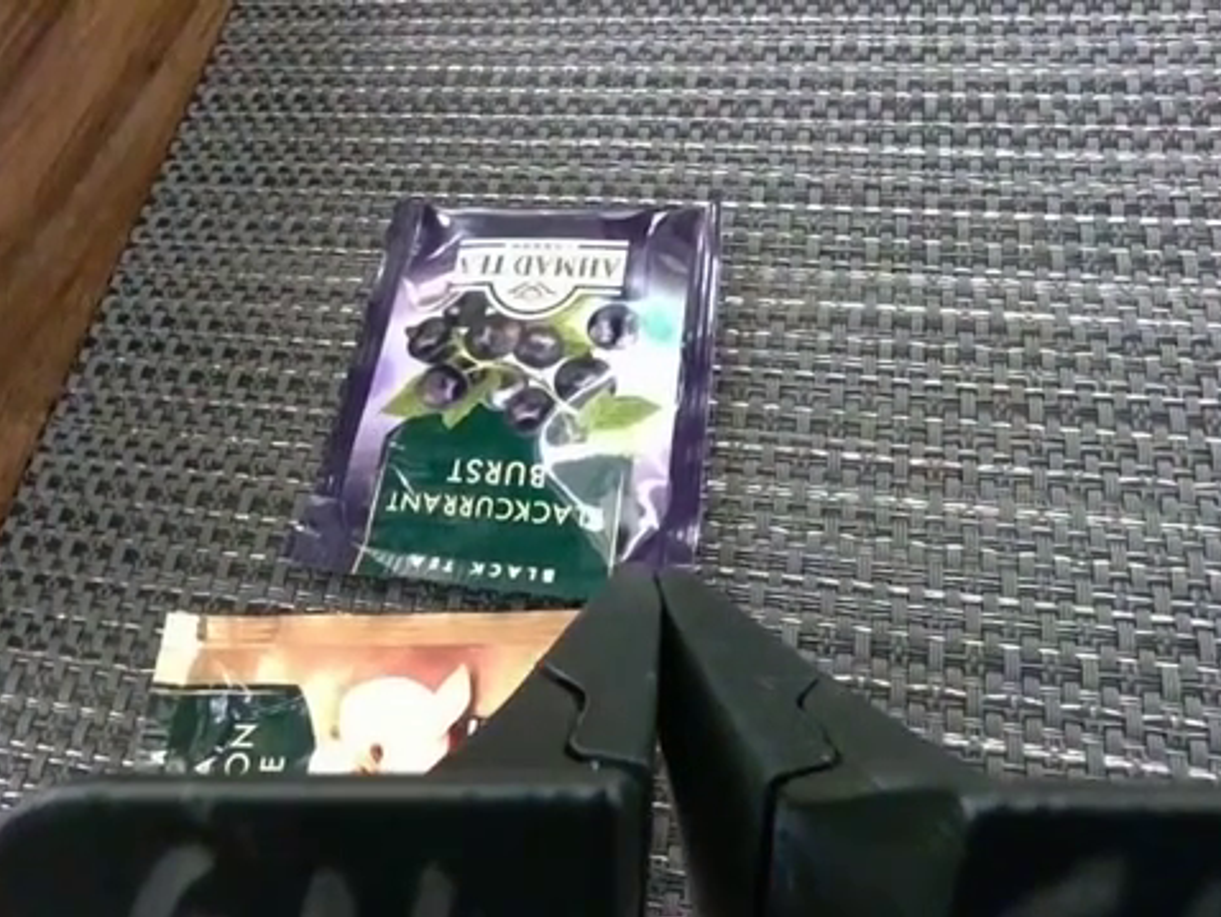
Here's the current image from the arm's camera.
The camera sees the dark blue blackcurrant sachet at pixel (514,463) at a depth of 13.8 cm.
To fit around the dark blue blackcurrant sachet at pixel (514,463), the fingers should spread 6.4 cm.
